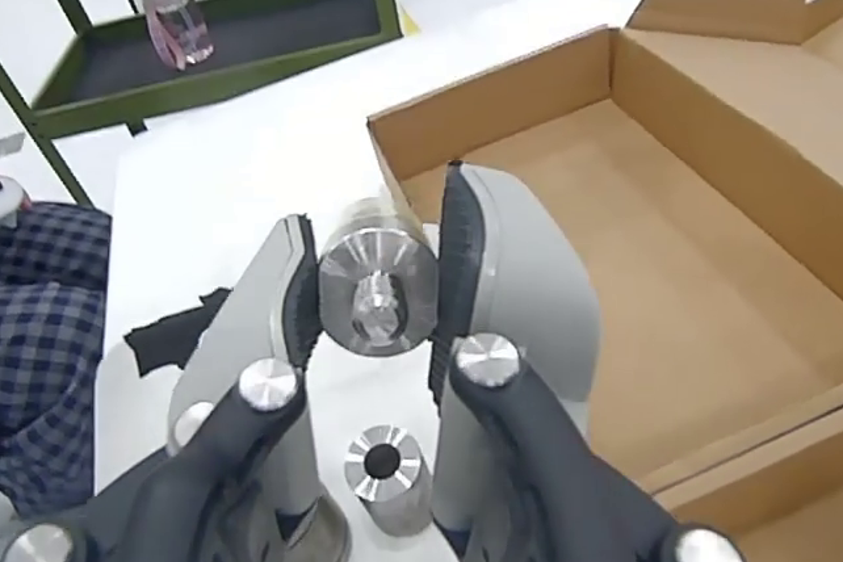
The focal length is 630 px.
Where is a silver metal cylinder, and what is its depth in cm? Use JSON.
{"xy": [385, 468], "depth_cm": 29.4}
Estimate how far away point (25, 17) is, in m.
2.79
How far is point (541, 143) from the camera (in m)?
0.50
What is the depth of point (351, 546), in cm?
32.0
